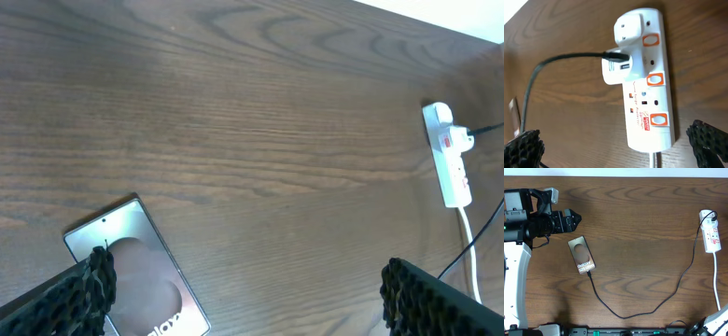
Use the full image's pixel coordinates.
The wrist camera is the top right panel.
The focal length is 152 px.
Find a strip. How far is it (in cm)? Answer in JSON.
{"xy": [649, 135], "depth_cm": 20.5}
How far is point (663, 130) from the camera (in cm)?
19.8
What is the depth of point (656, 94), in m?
0.201
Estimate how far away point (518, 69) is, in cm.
58.1
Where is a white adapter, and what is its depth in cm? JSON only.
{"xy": [619, 70], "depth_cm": 19.7}
